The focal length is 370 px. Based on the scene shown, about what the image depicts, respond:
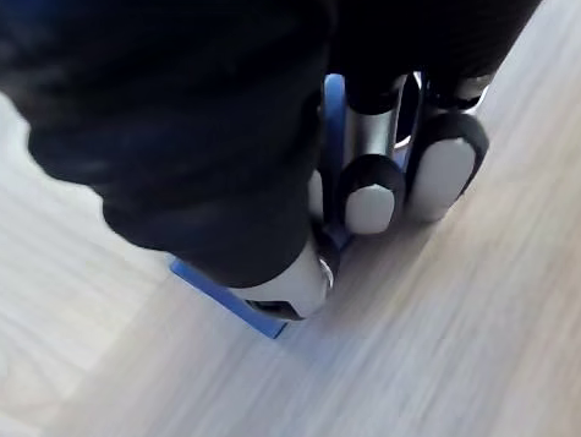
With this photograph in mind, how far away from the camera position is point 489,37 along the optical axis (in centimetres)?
7.7

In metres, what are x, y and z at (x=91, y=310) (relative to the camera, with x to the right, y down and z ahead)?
(-0.179, 0.083, 0.335)

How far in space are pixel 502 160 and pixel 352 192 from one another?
0.07 m

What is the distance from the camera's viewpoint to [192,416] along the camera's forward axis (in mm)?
175

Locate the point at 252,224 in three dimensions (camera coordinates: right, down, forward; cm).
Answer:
(-0.7, 0.1, 7.0)

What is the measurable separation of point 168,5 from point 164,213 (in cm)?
3.2

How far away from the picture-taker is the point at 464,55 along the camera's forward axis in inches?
3.28

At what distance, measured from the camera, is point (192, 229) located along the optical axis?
2.63 inches

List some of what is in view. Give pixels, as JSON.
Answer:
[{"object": "pale wooden board", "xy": [516, 316]}, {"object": "blue folder", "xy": [224, 294]}]

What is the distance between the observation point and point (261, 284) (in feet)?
0.27

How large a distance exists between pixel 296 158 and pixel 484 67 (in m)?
0.06

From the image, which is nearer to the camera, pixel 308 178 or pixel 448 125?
pixel 308 178

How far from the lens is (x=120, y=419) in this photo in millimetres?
236

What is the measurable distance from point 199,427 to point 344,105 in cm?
15.1

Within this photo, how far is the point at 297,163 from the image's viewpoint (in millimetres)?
68

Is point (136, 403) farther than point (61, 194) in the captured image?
No

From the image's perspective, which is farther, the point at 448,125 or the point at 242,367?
the point at 242,367

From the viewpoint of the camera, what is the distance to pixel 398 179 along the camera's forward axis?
4.22 inches
